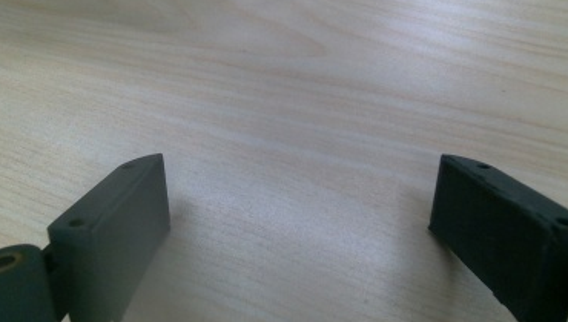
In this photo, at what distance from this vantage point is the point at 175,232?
0.335 feet

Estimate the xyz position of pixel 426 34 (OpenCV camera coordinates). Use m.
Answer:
(0.062, -0.056, 0.146)

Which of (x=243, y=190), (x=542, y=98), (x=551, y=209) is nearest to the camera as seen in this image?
(x=551, y=209)

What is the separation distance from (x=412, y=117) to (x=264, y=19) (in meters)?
0.076

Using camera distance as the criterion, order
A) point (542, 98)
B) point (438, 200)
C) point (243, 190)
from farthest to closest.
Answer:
point (542, 98), point (243, 190), point (438, 200)

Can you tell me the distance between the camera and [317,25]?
0.146 metres

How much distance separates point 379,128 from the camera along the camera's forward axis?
0.123 metres

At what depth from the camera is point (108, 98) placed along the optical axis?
0.124 meters

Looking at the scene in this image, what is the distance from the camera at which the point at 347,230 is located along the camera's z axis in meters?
0.105

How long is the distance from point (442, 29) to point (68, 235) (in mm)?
158

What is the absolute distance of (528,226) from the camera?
6.4cm

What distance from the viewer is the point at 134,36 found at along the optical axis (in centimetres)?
13.9

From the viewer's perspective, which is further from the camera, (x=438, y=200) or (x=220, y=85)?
(x=220, y=85)

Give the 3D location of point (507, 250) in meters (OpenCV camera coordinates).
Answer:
(0.045, 0.018, 0.069)

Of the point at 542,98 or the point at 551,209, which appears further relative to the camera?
the point at 542,98

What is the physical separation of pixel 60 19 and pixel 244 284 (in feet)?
0.462

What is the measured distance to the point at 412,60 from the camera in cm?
13.9

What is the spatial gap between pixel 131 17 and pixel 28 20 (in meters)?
0.046

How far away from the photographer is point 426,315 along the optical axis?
95 millimetres

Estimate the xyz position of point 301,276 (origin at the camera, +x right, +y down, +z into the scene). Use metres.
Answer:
(0.005, 0.034, 0.098)

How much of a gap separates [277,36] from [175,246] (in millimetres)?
95

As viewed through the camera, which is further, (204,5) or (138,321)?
(204,5)
